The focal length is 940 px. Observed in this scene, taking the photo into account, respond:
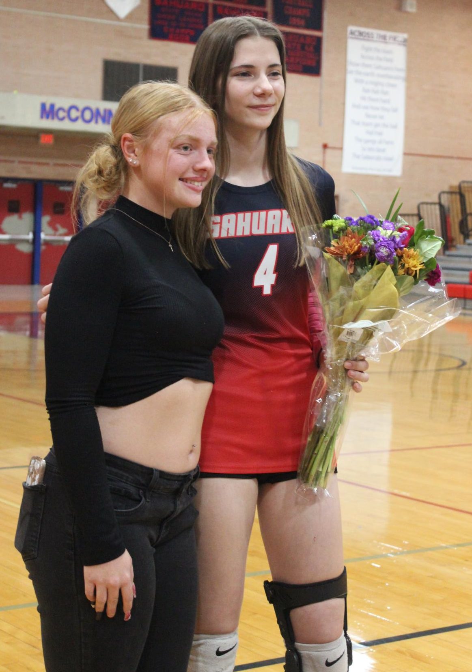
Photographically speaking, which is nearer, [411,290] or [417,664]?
[411,290]

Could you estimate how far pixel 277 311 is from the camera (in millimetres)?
1895

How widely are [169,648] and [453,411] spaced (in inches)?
202

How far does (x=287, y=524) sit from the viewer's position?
1.86 metres

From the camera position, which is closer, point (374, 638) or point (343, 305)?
point (343, 305)

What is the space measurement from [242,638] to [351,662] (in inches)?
33.0

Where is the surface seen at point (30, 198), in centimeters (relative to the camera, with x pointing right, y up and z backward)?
(-327, 219, -1502)

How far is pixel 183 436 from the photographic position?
5.25 feet

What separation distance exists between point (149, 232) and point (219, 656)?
2.69ft

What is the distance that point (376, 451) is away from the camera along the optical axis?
5.14 metres

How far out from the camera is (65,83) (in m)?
14.4

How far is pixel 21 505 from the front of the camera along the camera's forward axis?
1.53 metres

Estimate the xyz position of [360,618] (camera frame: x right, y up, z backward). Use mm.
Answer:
(376, -853, -2844)

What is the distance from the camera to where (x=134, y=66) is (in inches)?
581

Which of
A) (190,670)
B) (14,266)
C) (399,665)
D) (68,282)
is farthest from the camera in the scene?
(14,266)

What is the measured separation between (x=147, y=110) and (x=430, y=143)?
16540mm

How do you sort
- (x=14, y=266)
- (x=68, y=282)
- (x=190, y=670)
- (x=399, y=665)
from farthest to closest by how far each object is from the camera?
(x=14, y=266) → (x=399, y=665) → (x=190, y=670) → (x=68, y=282)

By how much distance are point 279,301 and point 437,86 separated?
16.4m

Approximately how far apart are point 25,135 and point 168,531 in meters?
13.9

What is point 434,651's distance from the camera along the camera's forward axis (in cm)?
263

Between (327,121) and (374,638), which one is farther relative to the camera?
(327,121)

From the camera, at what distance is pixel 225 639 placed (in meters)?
1.81

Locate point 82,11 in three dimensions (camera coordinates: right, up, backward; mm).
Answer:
(-2336, 4964, -14398)
